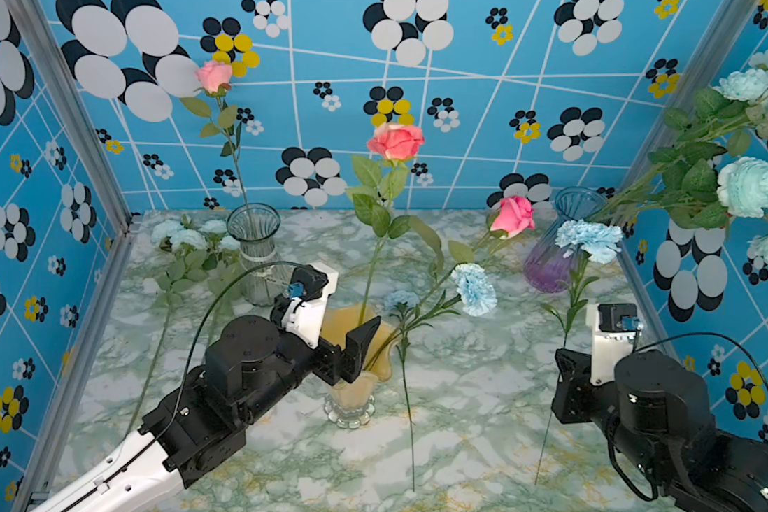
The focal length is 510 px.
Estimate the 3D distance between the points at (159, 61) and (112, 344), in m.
0.553
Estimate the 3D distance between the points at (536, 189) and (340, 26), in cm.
59.5
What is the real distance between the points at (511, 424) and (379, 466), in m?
0.251
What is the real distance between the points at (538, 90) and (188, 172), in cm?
76.3
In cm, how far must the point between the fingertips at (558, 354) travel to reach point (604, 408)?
13.2
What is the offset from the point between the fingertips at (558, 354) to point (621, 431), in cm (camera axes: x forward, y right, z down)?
-15.5, -0.2, 5.2
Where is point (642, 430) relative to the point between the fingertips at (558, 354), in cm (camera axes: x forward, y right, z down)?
-20.0, -0.7, 3.6
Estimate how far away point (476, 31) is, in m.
0.929
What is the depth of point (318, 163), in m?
1.159
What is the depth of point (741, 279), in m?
0.887
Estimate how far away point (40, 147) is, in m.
0.947
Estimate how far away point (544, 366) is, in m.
0.982
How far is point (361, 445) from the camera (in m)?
0.894
